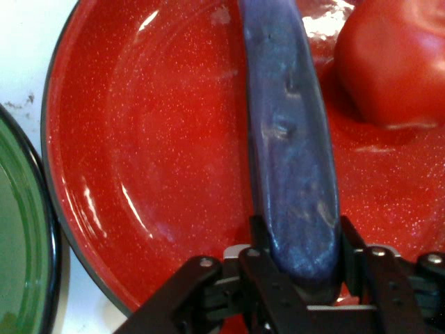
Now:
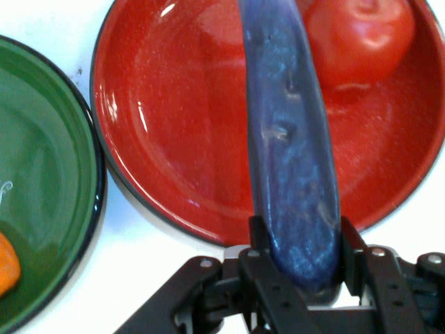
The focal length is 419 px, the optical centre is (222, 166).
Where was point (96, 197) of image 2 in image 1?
[49, 287]
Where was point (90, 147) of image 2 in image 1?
[40, 211]
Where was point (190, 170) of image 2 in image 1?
[184, 236]
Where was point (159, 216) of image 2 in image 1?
hidden
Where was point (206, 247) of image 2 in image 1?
out of view
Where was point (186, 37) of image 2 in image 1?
[180, 51]
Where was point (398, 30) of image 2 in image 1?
out of view
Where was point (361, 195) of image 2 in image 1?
hidden
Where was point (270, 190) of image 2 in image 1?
moved
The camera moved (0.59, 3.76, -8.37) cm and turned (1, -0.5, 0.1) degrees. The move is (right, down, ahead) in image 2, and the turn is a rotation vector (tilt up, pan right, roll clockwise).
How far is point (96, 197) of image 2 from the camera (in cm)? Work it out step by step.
Same point in image 1: (49, 287)
Lens distortion: small
With the camera's turn undone = (49, 287) rotated by (-1, 0.5, -0.1) degrees = (53, 295)
Shift in y = 295 - 197 = 98 px
Pixels from centre = 295 - 166 = 129 px
Depth = (focal length * move down - pixels from centre * move ahead) / shift = (419 * 3.76 - 129 * (-8.37)) / 98 = (1575.44 - (-1079.73)) / 98 = 2655.17 / 98 = 27.1 cm
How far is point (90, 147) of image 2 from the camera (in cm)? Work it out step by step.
Same point in image 1: (40, 211)
Lens distortion: small
With the camera's turn undone = (40, 211) rotated by (-1, 0.5, -0.1) degrees = (44, 219)
Shift in y = 219 - 147 = 72 px
Pixels from centre = 219 - 166 = 53 px
Depth = (focal length * move down - pixels from centre * move ahead) / shift = (419 * 3.76 - 53 * (-8.37)) / 72 = (1575.44 - (-443.61)) / 72 = 2019.05 / 72 = 28.0 cm
